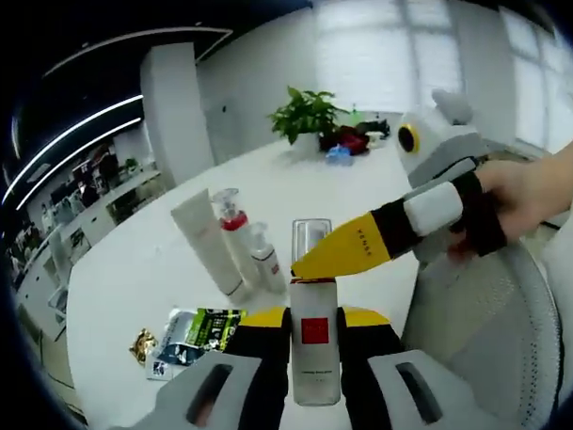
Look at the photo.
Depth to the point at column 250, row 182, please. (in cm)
approximately 80.1 centimeters
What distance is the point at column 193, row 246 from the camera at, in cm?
approximately 23.0 centimeters
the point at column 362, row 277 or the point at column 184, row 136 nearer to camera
the point at column 362, row 277
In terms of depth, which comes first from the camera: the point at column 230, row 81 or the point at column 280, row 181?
the point at column 280, row 181
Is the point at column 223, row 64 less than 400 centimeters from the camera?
yes
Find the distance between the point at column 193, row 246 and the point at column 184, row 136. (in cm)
approximately 270.5 centimeters
